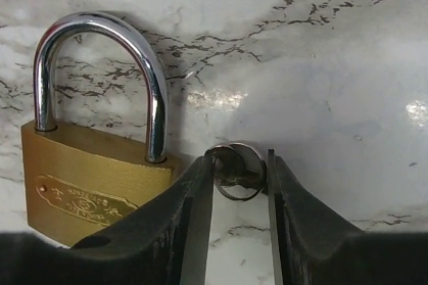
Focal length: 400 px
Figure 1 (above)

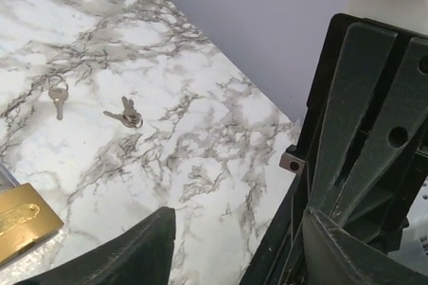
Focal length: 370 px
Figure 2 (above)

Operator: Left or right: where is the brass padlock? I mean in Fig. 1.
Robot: left
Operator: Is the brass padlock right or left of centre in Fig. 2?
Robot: left
